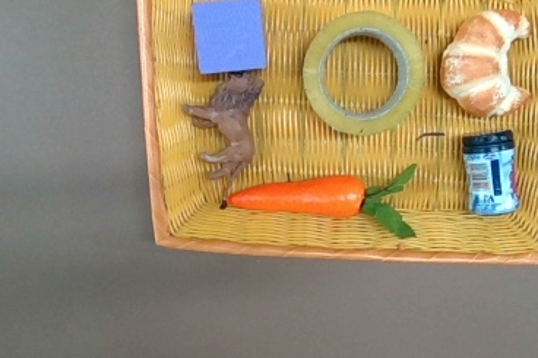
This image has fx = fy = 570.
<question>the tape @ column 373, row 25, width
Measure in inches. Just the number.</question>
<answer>4.4</answer>
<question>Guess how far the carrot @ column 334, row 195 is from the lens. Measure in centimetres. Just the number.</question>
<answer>55.8</answer>
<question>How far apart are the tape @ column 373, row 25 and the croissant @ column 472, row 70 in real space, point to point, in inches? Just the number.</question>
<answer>3.9</answer>
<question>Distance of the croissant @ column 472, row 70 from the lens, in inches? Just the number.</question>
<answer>20.3</answer>
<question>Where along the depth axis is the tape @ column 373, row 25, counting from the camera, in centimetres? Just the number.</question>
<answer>51.1</answer>
